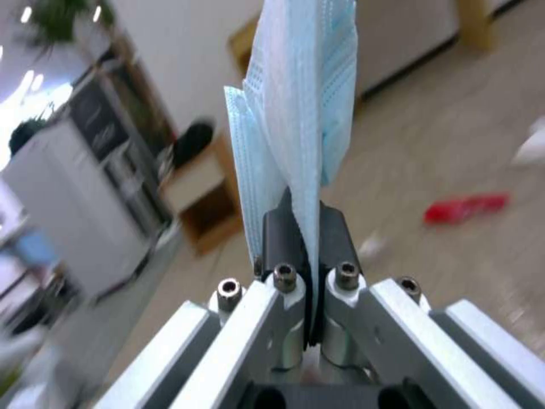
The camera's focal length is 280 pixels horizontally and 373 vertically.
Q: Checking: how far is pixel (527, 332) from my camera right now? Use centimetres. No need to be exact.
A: It's about 58 cm away.
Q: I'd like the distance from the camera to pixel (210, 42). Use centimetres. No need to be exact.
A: I'd say 201 cm.
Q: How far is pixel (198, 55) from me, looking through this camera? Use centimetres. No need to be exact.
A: Looks like 203 cm.
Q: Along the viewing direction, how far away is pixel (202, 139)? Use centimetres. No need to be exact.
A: The depth is 162 cm.
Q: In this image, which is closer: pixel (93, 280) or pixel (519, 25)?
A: That would be pixel (519, 25).
